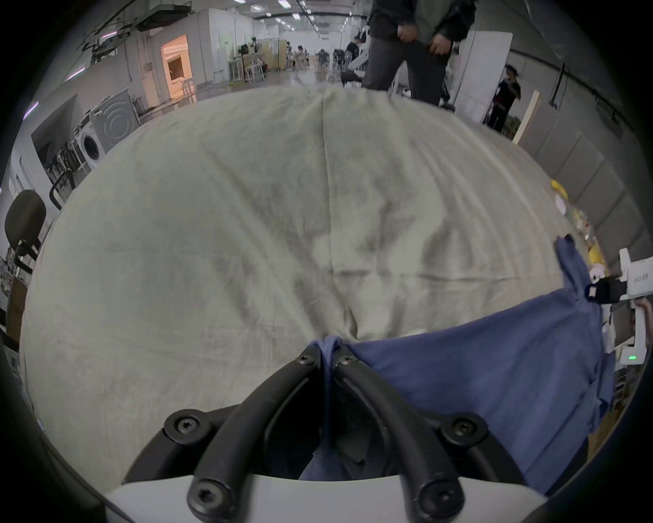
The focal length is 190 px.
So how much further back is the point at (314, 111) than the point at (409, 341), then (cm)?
Behind the point at (409, 341), at a greater camera distance, sits the point at (314, 111), by 19.2 centimeters.

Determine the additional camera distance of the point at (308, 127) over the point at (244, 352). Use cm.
Relative to the camera, the point at (308, 127) is deeper than the point at (244, 352) by 15.0 centimeters.

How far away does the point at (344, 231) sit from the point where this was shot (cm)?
The depth of the point at (344, 231) is 14.8 centimeters.

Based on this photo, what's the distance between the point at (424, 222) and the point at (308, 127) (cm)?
The estimated distance from the point at (308, 127) to the point at (424, 222) is 22.4 centimeters.

